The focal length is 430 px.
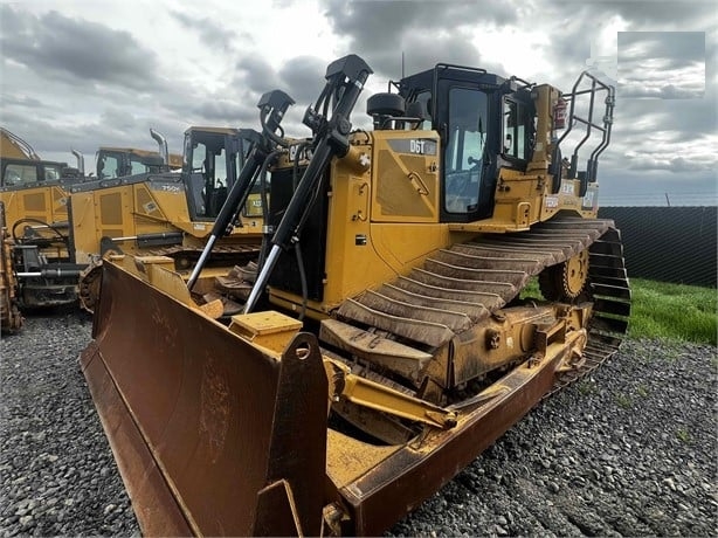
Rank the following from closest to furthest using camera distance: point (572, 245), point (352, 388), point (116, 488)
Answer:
point (352, 388)
point (116, 488)
point (572, 245)

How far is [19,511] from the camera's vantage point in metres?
2.36

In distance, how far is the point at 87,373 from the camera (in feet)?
12.4

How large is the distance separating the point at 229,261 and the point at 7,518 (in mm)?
4767

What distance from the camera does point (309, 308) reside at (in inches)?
141

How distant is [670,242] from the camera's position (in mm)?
11133

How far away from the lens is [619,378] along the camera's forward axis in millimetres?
4438

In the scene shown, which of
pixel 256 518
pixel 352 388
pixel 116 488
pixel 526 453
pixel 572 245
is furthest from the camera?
pixel 572 245

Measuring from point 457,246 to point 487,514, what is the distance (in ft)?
7.06

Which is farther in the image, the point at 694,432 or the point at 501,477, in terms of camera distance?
the point at 694,432

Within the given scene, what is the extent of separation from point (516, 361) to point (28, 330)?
6384 mm

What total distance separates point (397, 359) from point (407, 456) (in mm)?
584

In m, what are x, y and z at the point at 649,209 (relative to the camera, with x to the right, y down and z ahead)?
(8.13, -1.65, 12.11)

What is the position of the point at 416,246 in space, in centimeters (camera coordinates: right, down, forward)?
(49, -19, 366)

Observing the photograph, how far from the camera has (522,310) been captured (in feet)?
12.0

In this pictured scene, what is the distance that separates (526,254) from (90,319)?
641 centimetres

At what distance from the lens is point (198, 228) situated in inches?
283

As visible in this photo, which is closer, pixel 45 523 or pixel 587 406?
pixel 45 523

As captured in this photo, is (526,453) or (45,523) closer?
(45,523)

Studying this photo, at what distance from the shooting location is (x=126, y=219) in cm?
723

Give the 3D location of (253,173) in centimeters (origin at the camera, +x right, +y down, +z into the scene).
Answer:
(-103, -93, 422)

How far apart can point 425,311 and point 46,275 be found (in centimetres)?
611

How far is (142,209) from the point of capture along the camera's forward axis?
7.20 metres
